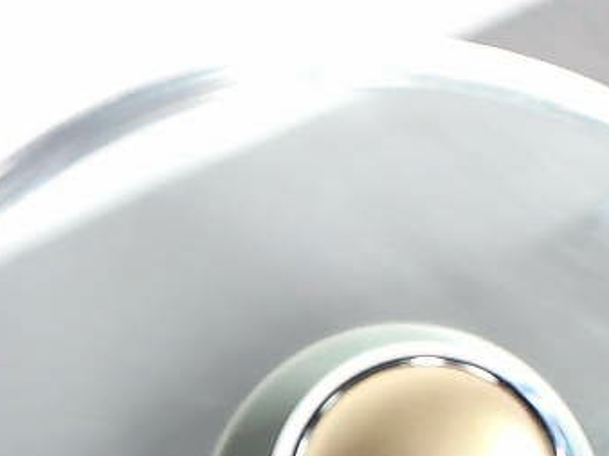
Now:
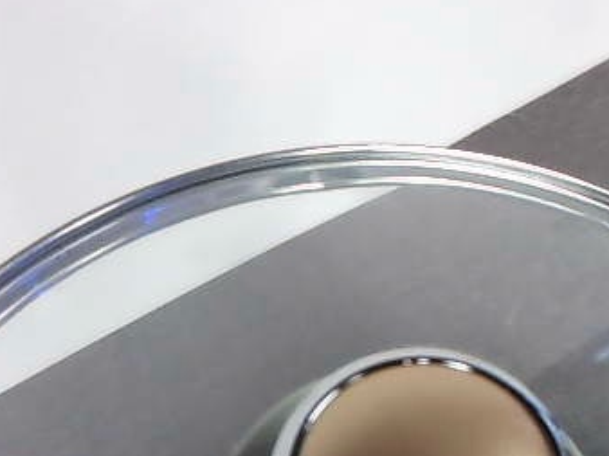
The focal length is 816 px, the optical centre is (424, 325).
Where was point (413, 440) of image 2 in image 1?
moved
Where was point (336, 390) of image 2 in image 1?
moved
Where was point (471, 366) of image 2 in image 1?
moved
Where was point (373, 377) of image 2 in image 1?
moved
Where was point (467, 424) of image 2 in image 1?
moved
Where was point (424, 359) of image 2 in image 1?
moved
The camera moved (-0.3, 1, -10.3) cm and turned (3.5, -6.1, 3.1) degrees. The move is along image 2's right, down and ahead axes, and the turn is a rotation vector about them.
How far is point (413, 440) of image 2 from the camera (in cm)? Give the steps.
Same point in image 1: it moved, so can't triangulate
Depth by eye ≈ 10.9 cm
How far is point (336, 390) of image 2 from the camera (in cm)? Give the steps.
Same point in image 1: it moved, so can't triangulate
Depth by eye ≈ 11.3 cm
